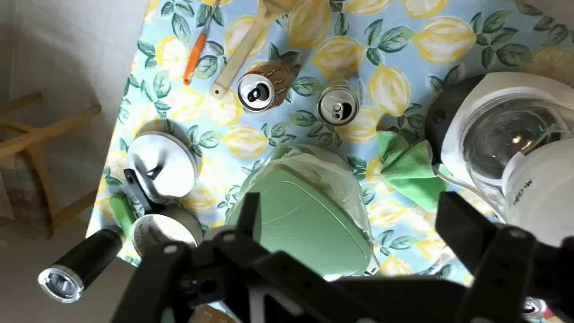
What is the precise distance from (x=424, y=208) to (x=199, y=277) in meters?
0.602

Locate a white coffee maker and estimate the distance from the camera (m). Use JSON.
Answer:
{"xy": [538, 188], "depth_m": 0.314}

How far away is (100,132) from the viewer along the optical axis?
1594mm

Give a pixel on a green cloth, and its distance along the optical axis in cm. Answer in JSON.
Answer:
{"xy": [406, 168], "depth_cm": 57.1}

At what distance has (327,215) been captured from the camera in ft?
1.384

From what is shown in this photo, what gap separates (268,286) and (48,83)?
1.875m

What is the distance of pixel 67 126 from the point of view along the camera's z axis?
53.50 inches

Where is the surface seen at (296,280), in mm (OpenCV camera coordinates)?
(2, 31, 87)

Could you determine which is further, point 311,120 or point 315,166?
point 311,120

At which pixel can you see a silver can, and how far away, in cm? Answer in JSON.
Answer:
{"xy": [338, 105], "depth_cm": 43.7}

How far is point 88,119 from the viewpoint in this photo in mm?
1453

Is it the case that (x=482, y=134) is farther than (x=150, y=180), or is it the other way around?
(x=150, y=180)

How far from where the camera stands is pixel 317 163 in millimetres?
444

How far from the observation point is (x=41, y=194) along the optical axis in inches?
51.09

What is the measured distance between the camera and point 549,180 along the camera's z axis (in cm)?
30.9

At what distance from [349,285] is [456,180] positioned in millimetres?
573

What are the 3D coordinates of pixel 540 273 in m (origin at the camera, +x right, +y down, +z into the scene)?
(0.086, 0.038, 0.113)

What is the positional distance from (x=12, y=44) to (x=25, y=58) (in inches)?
2.89

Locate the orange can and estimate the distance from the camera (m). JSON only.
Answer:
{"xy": [273, 85], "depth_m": 0.448}

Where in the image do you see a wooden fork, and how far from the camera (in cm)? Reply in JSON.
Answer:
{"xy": [238, 58], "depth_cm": 58.7}

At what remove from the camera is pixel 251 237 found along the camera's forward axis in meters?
0.121

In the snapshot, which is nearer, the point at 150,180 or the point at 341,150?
the point at 341,150

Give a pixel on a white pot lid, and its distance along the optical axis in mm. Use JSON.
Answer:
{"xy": [163, 164], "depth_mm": 688}
